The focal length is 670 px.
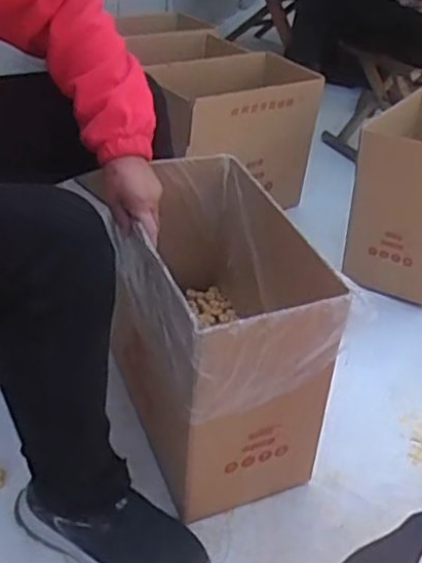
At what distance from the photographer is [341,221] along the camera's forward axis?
1653 millimetres

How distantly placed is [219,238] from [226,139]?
1.187 ft

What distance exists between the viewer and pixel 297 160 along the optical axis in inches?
59.06

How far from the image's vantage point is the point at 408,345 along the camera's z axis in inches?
46.71

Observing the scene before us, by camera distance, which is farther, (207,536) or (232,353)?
(207,536)

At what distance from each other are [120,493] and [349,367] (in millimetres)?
459

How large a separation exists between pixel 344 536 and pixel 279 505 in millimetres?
90

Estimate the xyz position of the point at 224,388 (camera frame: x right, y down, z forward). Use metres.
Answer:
(0.015, 0.114, 0.733)

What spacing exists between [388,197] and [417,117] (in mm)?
214

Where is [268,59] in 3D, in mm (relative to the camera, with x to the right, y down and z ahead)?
(129, -498, 1463)

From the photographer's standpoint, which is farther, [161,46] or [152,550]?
[161,46]

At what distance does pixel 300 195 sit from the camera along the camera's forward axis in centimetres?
160.3

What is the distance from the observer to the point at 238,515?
0.88 metres

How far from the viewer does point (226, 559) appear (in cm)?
83.9

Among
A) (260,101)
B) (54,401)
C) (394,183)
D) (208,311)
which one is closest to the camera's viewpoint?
(54,401)

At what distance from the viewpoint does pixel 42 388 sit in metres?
0.68

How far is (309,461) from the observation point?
903mm

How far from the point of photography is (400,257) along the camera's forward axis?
4.161 feet

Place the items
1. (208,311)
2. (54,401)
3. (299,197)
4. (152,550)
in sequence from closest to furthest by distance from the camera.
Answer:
(54,401) < (152,550) < (208,311) < (299,197)

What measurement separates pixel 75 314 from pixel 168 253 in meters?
0.48

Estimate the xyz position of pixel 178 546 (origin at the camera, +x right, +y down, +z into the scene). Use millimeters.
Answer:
(-37, 306, 812)

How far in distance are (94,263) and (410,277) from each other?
798 millimetres

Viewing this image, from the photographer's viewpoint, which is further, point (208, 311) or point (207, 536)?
point (208, 311)
